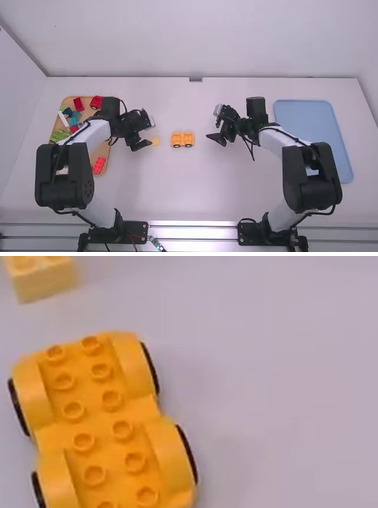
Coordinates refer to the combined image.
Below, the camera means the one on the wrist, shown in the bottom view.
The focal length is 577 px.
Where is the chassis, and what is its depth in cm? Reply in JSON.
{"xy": [104, 441], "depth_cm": 23.3}
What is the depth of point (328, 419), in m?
0.27
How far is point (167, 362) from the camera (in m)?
0.28
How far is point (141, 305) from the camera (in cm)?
30.4
